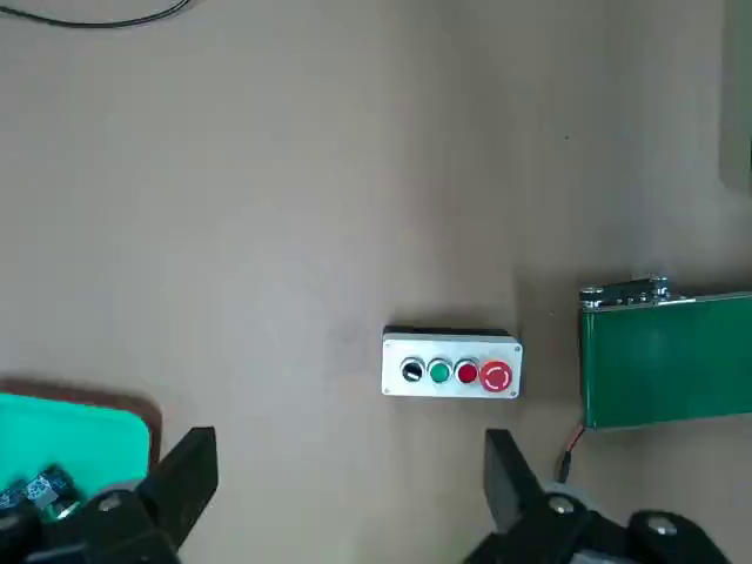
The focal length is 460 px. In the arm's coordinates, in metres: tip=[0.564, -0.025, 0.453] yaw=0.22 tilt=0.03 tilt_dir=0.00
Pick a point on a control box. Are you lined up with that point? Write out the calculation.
Control box: at (452, 366)
Where the gripper would land: (367, 281)
Offset right in the image ≈ 0.104 m
Offset up in the image ≈ -0.096 m
Image right, in the arm's axes = (cos(yaw), sin(yaw)) = (cos(0.22), sin(0.22)) = (0.976, 0.218)
Image up, in the arm's axes = (-sin(yaw), cos(yaw)) = (-0.218, 0.976)
Move = offset right × image right + offset up × image up = 0.104 × (0.976, 0.218) + (-0.096) × (-0.218, 0.976) = (0.122, -0.071) m
New position = tip + move = (0.564, -0.025) + (0.122, -0.071) = (0.686, -0.096) m
Distance to move = √(0.122² + (-0.071)²) = 0.141 m
Lined up (within 0.02 m)? 0.141 ≥ 0.02, so no
